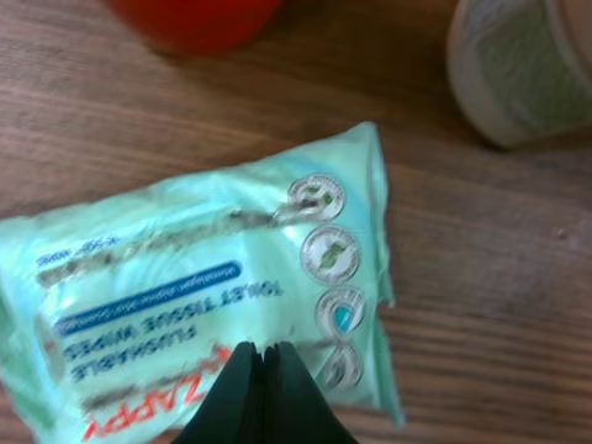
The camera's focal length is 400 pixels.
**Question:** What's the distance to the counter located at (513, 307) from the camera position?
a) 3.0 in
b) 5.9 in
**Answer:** b) 5.9 in

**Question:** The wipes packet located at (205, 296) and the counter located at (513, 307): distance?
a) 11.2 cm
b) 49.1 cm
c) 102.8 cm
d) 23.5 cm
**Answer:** a) 11.2 cm

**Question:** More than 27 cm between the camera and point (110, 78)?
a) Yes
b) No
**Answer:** b) No

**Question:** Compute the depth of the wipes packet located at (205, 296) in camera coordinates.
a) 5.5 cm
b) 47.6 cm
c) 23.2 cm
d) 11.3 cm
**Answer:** d) 11.3 cm

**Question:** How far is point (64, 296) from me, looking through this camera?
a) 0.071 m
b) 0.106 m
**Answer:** b) 0.106 m

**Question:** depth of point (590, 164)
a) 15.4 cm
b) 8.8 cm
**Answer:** a) 15.4 cm

